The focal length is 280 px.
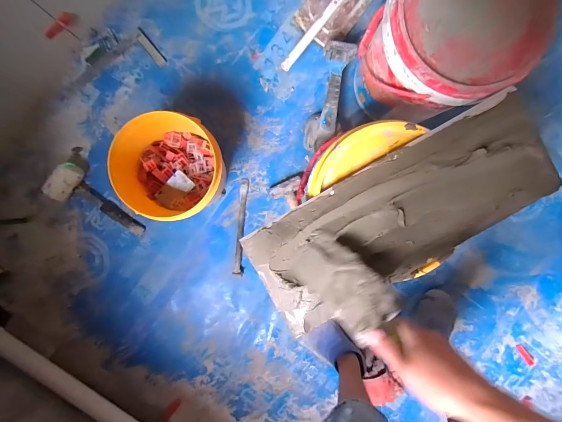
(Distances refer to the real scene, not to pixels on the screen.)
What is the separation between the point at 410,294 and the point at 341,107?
621 millimetres

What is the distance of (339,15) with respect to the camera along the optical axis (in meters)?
0.81

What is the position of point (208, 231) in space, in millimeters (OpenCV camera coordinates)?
(-224, 64, 882)

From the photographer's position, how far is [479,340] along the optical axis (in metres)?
0.91

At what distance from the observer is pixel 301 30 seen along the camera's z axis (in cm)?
84.6

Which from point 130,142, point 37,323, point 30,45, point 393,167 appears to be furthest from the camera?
point 37,323

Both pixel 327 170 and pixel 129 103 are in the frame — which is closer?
pixel 327 170

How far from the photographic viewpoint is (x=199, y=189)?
781mm

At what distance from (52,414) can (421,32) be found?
4.256ft

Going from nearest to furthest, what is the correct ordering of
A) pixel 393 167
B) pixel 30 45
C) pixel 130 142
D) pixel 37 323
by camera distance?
pixel 393 167, pixel 130 142, pixel 30 45, pixel 37 323

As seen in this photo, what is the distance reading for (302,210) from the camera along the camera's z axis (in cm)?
53.3

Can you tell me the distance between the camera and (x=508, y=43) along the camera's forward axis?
0.56 m

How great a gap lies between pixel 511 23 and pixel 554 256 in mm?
749

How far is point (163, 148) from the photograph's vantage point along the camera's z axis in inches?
30.46

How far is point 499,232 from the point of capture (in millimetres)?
885

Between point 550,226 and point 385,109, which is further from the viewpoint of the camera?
point 550,226

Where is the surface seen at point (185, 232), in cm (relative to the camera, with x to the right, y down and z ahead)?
(-29.6, 6.8, 87.7)

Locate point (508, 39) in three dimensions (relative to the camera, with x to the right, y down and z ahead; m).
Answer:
(0.445, -0.336, 0.556)

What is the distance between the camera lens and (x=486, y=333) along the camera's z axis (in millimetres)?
915

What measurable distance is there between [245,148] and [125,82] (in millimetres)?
418

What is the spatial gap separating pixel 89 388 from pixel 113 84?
3.052 feet

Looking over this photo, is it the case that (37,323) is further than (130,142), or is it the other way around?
(37,323)

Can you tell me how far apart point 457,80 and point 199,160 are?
630 mm
